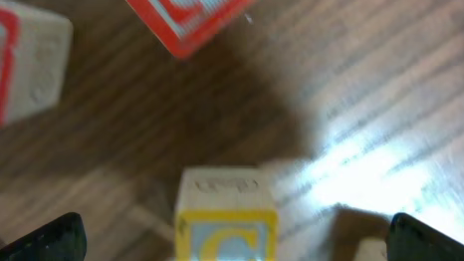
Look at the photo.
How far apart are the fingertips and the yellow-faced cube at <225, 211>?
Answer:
0.8 centimeters
